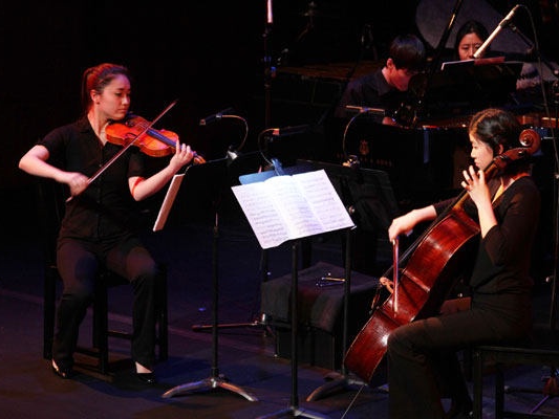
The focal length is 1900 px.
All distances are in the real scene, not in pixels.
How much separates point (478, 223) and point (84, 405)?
6.40 ft

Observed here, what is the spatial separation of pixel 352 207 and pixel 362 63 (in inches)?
387

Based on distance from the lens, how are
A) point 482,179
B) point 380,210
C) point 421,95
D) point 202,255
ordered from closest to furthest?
point 482,179 < point 380,210 < point 421,95 < point 202,255

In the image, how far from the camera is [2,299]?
11.5 metres

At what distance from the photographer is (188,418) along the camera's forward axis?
811 cm

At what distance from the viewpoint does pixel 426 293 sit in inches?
285

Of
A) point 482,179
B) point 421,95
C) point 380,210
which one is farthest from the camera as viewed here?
point 421,95

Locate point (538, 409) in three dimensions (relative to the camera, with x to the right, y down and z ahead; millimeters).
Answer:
(1118, 862, 8184)

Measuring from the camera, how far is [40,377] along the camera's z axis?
907 cm

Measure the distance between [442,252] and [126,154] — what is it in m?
2.76

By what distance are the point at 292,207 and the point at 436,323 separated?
84cm

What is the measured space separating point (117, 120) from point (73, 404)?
1694 mm

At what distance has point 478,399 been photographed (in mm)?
6904

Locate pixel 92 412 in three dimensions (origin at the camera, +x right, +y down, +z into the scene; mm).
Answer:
(-810, 881, 8237)

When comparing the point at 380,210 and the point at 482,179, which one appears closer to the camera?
the point at 482,179

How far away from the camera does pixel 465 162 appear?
10653mm

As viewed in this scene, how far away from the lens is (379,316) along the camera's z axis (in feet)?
24.8

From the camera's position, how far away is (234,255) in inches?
529

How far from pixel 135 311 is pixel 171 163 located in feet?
2.63

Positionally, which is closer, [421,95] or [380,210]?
[380,210]

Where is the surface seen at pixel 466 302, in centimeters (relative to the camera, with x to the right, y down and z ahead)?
(77, 38, 783)

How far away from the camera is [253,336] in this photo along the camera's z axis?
10.3m

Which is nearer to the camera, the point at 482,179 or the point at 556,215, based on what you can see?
the point at 482,179
